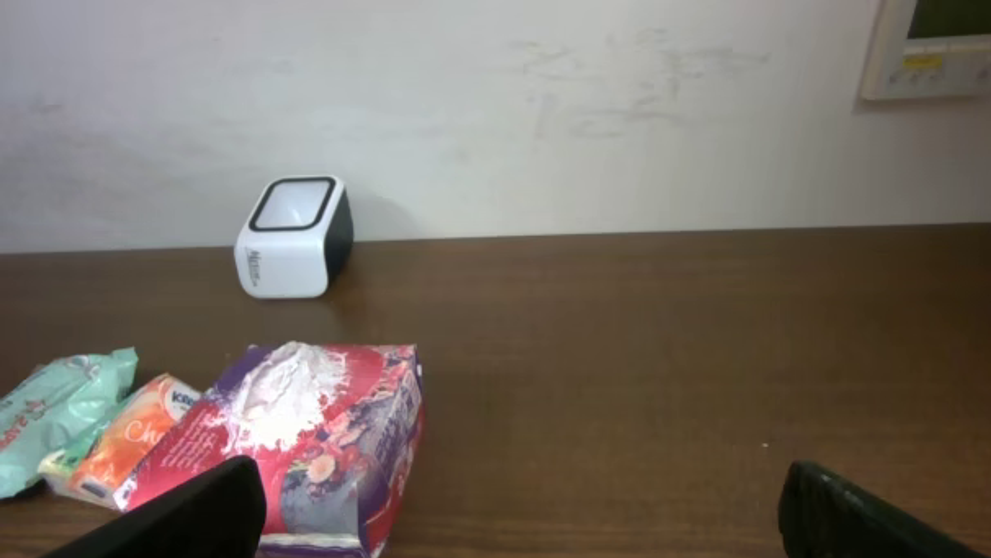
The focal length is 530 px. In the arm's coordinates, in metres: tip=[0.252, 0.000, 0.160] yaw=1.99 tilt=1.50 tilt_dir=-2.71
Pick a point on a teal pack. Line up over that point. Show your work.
Teal pack: pixel (74, 390)
Where the gripper would land: below the image
Gap right in the image: about -0.302 m
Gap up in the image: about 0.201 m
Image right, in the arm's axes = (cos(yaw), sin(yaw)) = (cos(1.99), sin(1.99)) = (-0.407, 0.913)
Image up, in the arm's axes = (-sin(yaw), cos(yaw)) = (-0.913, -0.407)
Move = gap right * image right + gap up * image up = -0.302 * (-0.407, 0.913) + 0.201 * (-0.913, -0.407) = (-0.061, -0.358) m
Target = tip + move = (0.252, 0.000) + (-0.061, -0.358) = (0.191, -0.358) m
Distance to move = sqrt((-0.061)^2 + (-0.358)^2) = 0.363 m
Lined up before the move (within 0.02 m)? 0.363 >= 0.02, so no
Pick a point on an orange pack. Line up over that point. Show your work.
Orange pack: pixel (161, 401)
Where the gripper would land: below the image
Gap right in the image: about -0.222 m
Gap up in the image: about 0.173 m
Image right, in the arm's axes = (cos(yaw), sin(yaw)) = (cos(1.99), sin(1.99)) = (-0.407, 0.913)
Image up, in the arm's axes = (-sin(yaw), cos(yaw)) = (-0.913, -0.407)
Move = gap right * image right + gap up * image up = -0.222 * (-0.407, 0.913) + 0.173 * (-0.913, -0.407) = (-0.068, -0.273) m
Target = tip + move = (0.252, 0.000) + (-0.068, -0.273) = (0.184, -0.273) m
Distance to move = sqrt((-0.068)^2 + (-0.273)^2) = 0.281 m
Lined up before the move (within 0.02 m)? 0.281 >= 0.02, so no
